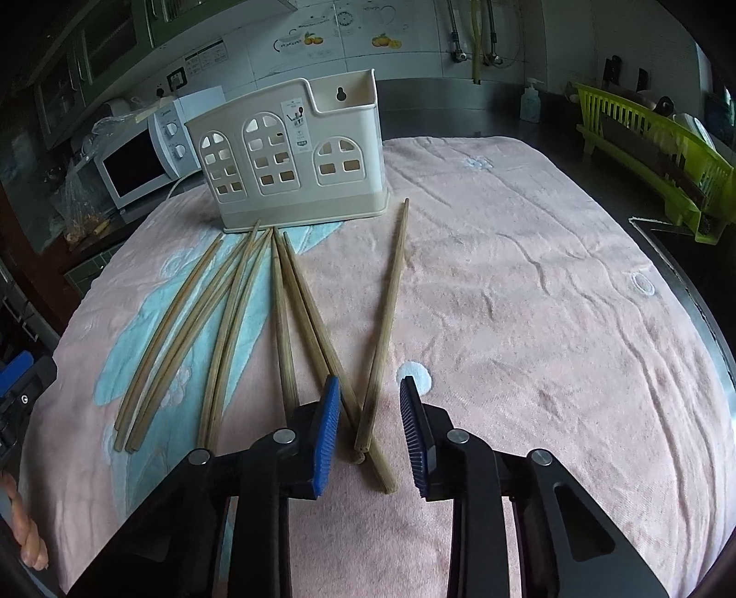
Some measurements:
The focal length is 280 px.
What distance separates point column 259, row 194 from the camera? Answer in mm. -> ~252 millimetres
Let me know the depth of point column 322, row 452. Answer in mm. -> ~75 millimetres
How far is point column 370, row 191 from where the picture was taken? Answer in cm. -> ~25.0 centimetres
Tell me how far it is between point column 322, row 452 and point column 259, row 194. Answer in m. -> ~0.256 metres
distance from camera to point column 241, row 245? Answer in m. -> ~0.264 metres
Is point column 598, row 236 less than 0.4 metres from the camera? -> yep
